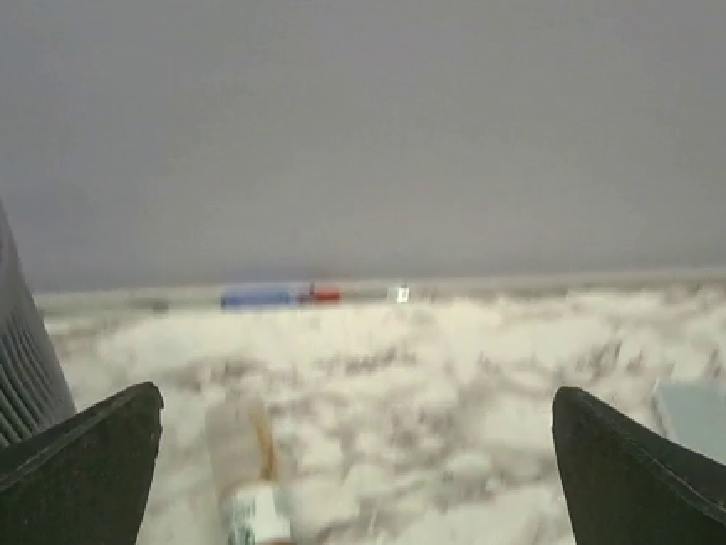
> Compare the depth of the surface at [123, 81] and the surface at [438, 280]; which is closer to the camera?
The surface at [123, 81]
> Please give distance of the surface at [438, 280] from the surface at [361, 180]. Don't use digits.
Sixteen centimetres
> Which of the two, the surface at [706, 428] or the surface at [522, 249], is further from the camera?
The surface at [522, 249]
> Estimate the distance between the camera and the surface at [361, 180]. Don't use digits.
Sixty-one centimetres
